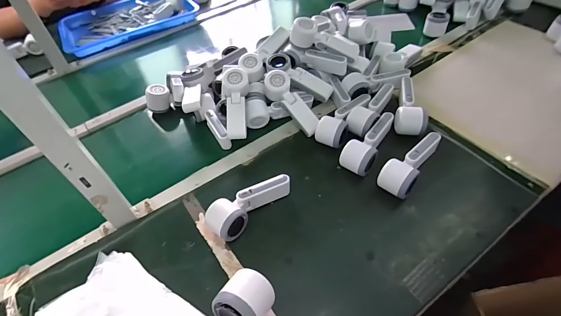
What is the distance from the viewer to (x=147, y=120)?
795 mm

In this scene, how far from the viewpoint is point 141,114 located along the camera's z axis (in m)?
0.810

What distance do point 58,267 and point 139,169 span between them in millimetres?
240

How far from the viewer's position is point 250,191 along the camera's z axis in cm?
55.0

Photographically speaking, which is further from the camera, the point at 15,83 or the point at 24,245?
the point at 24,245

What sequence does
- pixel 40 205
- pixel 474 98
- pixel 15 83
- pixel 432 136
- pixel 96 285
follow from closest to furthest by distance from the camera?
pixel 15 83, pixel 96 285, pixel 432 136, pixel 474 98, pixel 40 205

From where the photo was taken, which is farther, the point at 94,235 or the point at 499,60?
the point at 499,60

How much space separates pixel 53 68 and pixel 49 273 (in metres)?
0.732

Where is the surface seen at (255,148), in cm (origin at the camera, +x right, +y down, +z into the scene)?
(-5.4, -2.0, 67.8)

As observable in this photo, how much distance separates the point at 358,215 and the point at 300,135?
23.1cm

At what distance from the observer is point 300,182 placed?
62.0cm

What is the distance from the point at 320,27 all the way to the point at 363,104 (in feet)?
0.754

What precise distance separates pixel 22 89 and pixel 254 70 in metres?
0.463

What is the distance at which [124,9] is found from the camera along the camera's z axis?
1181 mm

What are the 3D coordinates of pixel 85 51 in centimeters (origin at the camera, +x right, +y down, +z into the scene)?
(-64.4, -35.0, 100.9)

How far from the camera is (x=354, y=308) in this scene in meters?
0.463

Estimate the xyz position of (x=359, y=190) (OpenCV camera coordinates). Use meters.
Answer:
(0.150, 0.061, 0.597)

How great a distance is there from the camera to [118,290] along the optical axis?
439 mm

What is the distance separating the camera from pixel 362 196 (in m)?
0.585

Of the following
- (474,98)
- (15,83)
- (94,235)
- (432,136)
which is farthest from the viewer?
(474,98)

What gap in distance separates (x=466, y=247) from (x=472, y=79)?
0.675 meters

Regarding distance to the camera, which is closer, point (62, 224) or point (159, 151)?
point (159, 151)

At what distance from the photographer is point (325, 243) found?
53.2 centimetres
